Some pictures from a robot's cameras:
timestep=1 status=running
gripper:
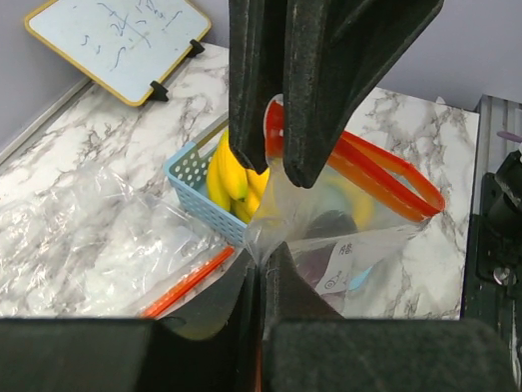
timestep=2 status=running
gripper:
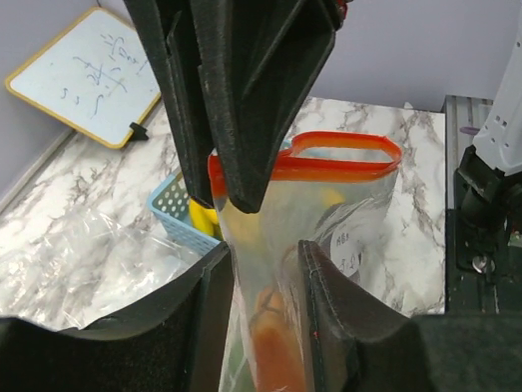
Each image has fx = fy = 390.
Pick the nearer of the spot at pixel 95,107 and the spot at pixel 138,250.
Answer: The spot at pixel 138,250.
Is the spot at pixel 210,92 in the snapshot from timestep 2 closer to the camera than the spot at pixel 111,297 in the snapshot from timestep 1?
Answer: Yep.
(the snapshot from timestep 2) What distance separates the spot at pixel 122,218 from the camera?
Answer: 650 mm.
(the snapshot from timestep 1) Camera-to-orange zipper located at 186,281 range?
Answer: 509 mm.
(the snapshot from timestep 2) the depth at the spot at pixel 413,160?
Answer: 681 mm.
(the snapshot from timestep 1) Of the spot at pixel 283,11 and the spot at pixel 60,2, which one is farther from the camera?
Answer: The spot at pixel 60,2.
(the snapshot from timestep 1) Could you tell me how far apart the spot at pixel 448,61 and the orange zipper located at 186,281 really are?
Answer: 610 mm.
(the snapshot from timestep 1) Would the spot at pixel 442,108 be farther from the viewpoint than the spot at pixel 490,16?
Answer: Yep.
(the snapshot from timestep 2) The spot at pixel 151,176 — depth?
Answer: 707 mm.
